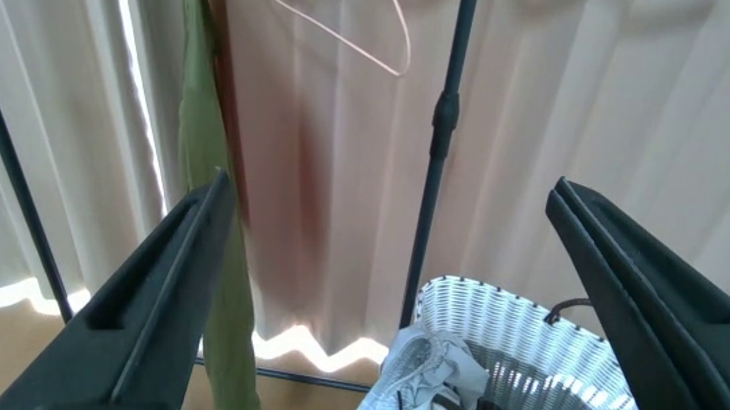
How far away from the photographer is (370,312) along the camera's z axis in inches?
46.53

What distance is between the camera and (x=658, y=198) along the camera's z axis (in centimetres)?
96.2

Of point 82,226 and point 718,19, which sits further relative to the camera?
point 82,226

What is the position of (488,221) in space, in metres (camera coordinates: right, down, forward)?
(0.278, 0.037, 0.988)

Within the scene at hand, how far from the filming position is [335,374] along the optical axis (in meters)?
1.143

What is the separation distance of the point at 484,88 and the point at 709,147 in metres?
0.497

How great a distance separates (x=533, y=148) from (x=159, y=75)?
73.4 cm

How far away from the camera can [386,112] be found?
837mm

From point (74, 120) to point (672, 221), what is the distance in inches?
50.27

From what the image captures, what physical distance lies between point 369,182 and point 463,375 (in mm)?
442

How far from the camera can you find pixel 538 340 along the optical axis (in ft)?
2.903

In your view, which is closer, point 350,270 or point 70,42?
point 70,42

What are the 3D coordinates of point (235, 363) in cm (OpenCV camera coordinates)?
(-21.4, 26.3, 71.8)

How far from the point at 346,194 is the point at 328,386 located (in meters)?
0.510

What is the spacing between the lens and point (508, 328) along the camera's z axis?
903 millimetres

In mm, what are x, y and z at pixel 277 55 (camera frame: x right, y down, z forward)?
(-155, -265, 780)

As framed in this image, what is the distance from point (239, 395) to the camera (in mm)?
755

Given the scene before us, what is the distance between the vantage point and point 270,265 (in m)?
1.080

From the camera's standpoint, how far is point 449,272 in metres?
1.070

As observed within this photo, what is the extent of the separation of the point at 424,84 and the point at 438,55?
0.055 metres
